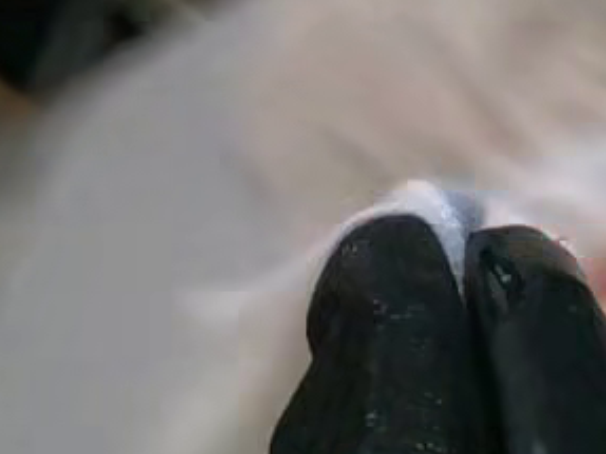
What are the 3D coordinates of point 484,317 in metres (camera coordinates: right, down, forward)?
(0.016, 0.008, 0.073)

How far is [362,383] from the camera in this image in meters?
0.07

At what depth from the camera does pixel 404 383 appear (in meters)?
0.06

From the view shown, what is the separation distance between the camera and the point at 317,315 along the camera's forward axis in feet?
0.27

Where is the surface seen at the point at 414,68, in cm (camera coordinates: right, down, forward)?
(5.0, -7.0, 37.7)

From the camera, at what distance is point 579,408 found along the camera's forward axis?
0.06m

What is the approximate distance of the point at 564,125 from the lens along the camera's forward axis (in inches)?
12.73

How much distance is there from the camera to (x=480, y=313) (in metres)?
0.07

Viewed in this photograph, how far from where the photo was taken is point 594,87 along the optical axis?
0.32 m

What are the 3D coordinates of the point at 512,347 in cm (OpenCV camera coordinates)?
(1.7, 1.0, 6.7)

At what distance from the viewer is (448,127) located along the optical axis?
355 millimetres

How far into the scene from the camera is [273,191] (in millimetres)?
447
